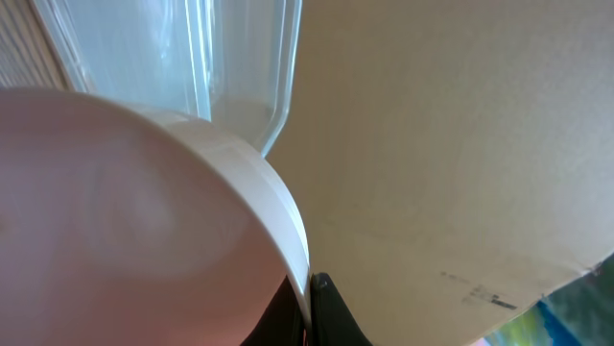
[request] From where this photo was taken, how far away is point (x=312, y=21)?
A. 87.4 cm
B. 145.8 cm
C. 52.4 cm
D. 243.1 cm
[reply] C. 52.4 cm
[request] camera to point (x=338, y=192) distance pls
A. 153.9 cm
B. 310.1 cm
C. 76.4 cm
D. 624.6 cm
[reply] C. 76.4 cm
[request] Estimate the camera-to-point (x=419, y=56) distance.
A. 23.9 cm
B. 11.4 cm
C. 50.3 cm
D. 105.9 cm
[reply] C. 50.3 cm
